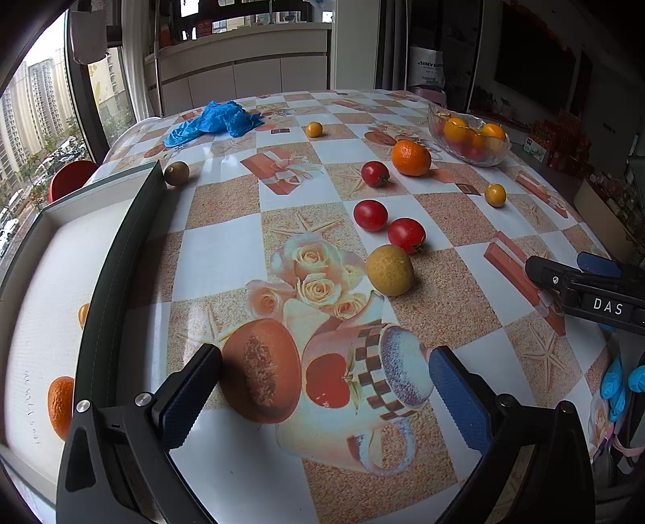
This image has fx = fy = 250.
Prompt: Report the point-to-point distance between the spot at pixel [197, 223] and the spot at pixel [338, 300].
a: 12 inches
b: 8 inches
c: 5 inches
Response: c: 5 inches

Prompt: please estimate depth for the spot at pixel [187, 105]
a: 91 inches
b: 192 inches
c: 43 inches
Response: c: 43 inches

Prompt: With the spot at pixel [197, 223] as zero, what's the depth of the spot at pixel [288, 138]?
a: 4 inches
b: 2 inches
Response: a: 4 inches

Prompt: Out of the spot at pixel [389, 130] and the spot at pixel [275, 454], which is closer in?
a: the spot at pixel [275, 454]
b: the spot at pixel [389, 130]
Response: a: the spot at pixel [275, 454]

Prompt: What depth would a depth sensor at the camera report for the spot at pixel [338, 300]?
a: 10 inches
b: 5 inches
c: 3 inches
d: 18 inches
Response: b: 5 inches

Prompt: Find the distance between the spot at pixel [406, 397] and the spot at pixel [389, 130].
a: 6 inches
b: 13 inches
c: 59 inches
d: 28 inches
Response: b: 13 inches

